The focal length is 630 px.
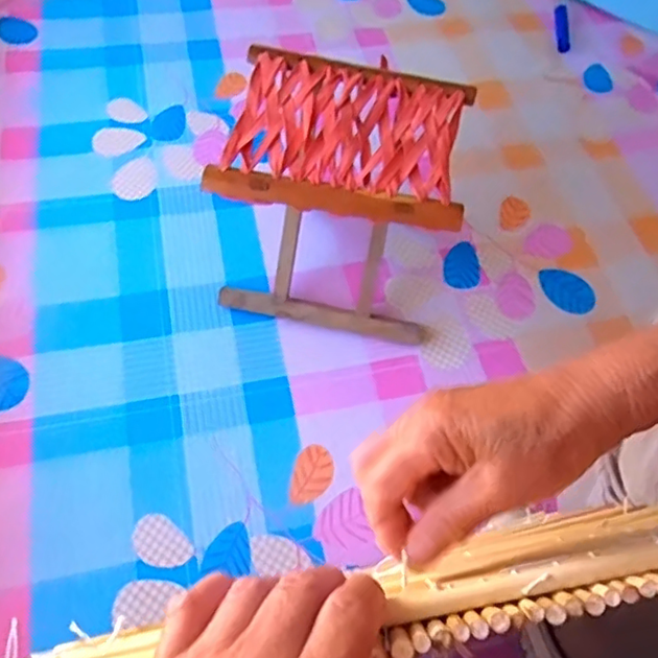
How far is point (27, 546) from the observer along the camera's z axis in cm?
71.2

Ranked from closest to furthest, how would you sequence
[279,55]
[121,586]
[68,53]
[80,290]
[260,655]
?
[260,655], [121,586], [279,55], [80,290], [68,53]

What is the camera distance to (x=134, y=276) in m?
0.883

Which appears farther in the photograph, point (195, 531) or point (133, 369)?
point (133, 369)

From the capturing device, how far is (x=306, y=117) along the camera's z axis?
2.358 ft

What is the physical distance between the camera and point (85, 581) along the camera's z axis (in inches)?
26.78

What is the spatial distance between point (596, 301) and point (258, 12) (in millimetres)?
796

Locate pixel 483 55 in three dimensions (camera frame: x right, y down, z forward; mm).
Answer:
(275, -487, 1130)

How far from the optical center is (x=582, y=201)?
981 mm

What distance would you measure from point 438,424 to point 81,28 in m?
1.110

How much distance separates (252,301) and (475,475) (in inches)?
24.22

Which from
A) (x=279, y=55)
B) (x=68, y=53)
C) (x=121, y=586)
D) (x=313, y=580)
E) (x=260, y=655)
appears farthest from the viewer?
(x=68, y=53)

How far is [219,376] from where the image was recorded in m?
0.824

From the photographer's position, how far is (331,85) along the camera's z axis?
744 millimetres

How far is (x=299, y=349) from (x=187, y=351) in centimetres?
14.7

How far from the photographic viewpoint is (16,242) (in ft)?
2.916

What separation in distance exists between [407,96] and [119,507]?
585mm

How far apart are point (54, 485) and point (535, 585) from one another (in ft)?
2.066

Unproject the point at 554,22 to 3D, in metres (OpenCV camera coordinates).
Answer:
(0.415, -0.566, 1.169)

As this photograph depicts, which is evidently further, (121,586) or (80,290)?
(80,290)

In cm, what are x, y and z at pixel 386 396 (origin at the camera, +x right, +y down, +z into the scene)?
(7.6, 8.8, 82.8)

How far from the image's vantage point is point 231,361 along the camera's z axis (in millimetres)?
836

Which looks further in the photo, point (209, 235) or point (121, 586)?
point (209, 235)
